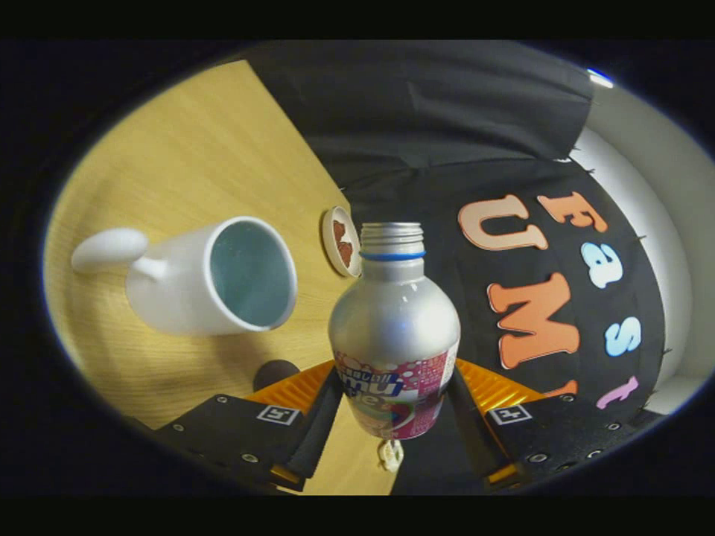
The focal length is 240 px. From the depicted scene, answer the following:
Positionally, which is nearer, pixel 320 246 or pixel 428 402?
pixel 428 402

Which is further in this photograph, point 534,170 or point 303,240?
point 534,170

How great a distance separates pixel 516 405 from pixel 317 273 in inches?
16.93

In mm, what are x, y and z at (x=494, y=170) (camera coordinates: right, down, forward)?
(563, -492, 843)

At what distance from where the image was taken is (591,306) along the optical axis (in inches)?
21.68

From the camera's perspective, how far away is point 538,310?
64.7cm

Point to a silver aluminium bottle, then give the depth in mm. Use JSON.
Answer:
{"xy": [395, 327], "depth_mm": 91}

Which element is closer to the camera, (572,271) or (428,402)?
(428,402)

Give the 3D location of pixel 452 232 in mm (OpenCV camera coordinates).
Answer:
(360, -159, 876)

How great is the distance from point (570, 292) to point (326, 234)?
0.827m

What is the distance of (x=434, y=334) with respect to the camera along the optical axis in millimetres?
92

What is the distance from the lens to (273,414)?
7.2cm

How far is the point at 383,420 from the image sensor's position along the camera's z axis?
4.26 inches

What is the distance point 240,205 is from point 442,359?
29.3cm

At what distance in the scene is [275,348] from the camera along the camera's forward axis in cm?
28.3

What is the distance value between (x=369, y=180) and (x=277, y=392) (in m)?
0.932

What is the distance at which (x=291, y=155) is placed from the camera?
43.7cm

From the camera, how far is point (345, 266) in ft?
1.844

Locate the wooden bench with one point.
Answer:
(204, 149)
